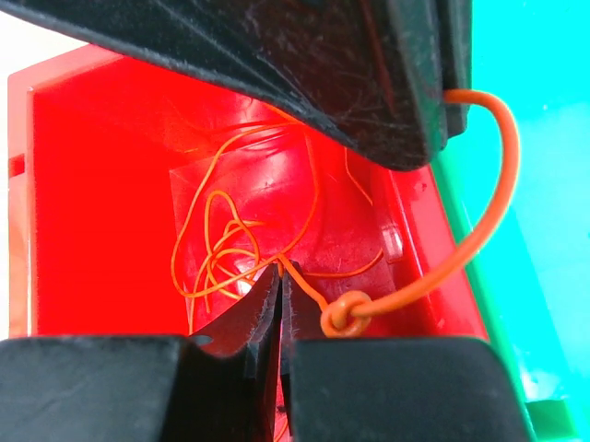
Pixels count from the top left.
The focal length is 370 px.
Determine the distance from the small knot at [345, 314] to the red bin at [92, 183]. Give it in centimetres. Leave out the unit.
11.9
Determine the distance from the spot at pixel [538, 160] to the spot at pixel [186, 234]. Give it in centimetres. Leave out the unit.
15.8
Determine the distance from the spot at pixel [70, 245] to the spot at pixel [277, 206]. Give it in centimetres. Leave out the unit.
8.5
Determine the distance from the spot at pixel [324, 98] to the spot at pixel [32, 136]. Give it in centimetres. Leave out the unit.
12.1
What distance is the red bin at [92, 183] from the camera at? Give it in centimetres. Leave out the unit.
14.5
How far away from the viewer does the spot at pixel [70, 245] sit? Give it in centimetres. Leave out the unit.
13.0
